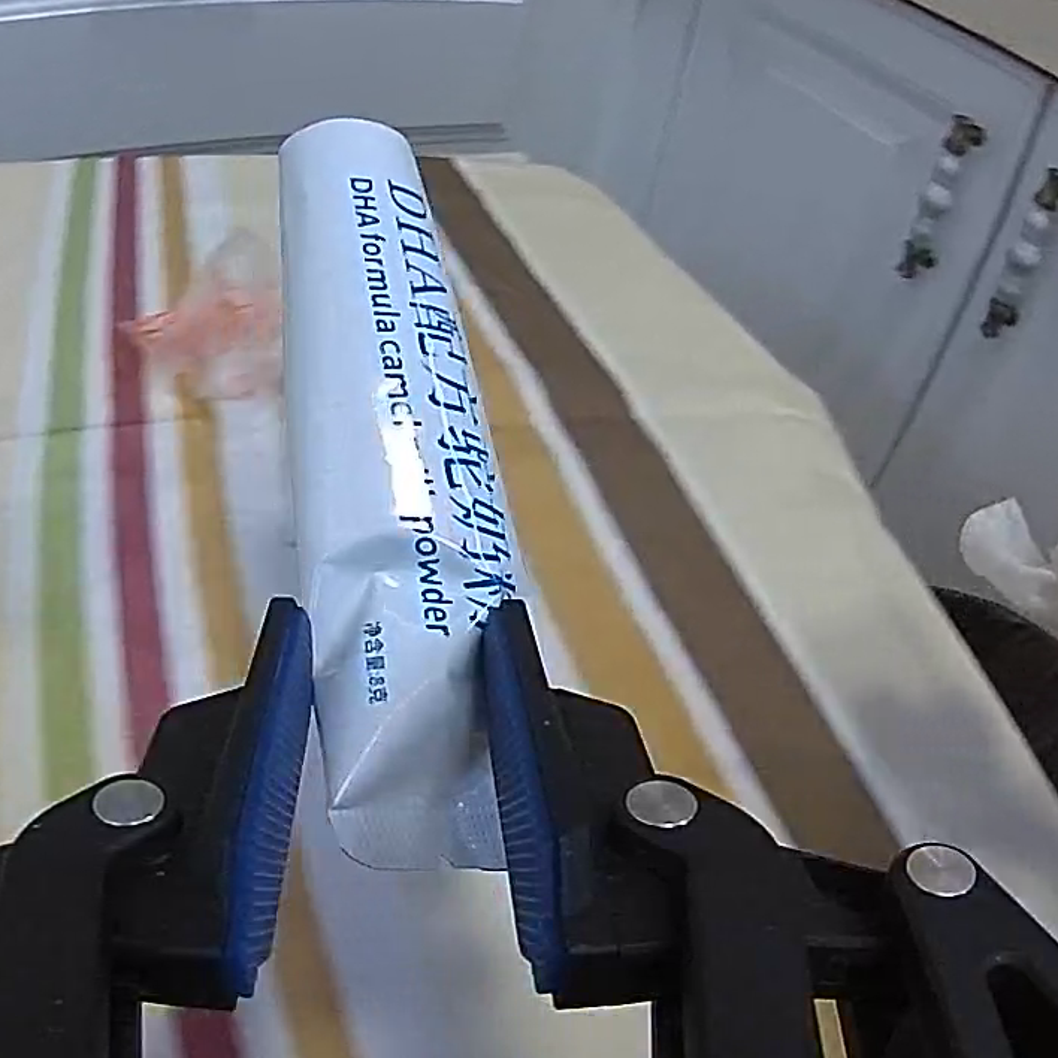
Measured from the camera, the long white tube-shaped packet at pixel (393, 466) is 13.4 centimetres away.
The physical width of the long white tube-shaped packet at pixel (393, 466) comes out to 3.1 centimetres.
